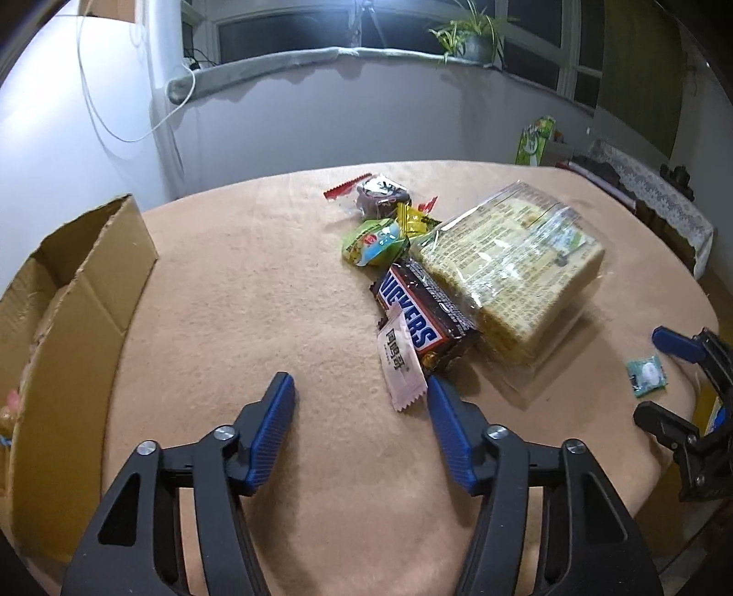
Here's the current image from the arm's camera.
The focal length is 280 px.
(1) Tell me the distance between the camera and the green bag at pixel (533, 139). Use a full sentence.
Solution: The camera is 707 millimeters from the green bag at pixel (533, 139).
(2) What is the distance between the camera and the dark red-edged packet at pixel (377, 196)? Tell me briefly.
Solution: The depth is 204 millimeters.
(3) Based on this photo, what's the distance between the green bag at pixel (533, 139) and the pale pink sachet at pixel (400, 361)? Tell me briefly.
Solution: My estimate is 1012 millimeters.
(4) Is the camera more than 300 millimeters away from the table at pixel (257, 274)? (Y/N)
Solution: N
